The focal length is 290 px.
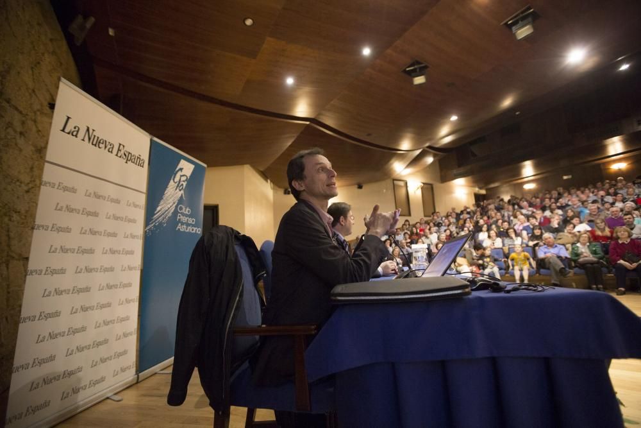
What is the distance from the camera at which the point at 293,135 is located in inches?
239

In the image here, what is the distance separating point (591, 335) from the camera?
1.92 feet

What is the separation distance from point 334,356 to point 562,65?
7216 mm

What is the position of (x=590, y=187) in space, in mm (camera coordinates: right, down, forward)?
(7979, -797, 8656)

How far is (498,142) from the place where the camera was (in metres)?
10.2

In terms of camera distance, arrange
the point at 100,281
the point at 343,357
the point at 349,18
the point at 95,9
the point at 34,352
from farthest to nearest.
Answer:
the point at 349,18 → the point at 95,9 → the point at 100,281 → the point at 34,352 → the point at 343,357

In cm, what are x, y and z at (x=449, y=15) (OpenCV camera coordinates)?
(166, -255, 377)

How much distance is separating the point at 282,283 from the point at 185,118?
4570 mm

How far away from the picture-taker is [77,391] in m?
1.79

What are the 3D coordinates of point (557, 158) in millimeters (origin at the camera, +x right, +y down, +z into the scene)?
(7500, -1741, 9234)

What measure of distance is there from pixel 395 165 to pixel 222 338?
31.1 ft

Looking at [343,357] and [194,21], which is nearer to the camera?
[343,357]

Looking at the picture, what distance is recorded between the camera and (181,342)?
92cm

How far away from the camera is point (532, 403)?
0.61 m

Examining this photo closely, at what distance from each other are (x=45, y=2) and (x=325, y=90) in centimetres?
336

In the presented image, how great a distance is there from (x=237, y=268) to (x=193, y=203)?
2.32 meters

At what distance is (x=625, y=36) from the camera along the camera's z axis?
200 inches

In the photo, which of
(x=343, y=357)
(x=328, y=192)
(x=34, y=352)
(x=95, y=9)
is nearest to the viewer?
(x=343, y=357)

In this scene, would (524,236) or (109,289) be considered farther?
(524,236)

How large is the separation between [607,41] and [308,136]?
565cm

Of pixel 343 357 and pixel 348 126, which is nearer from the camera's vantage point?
pixel 343 357

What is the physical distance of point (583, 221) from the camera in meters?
5.92

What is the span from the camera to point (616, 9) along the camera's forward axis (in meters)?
4.21
